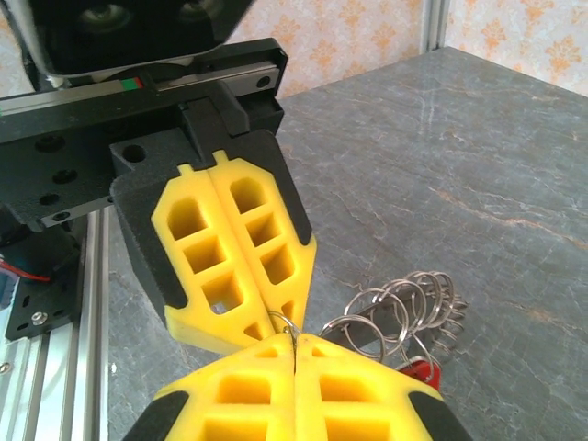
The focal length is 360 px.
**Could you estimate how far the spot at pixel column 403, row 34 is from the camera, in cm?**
Roughly 77.2 centimeters from the viewpoint.

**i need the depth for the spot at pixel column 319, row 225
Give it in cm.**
It's about 41.5 centimeters away.

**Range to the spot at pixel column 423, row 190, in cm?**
About 43.2 centimeters.

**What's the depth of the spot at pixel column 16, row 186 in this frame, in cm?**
About 9.8 centimeters from the camera.

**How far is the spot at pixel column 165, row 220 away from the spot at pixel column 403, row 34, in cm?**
Just about 82.6 centimeters.

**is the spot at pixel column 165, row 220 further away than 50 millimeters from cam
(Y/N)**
Y

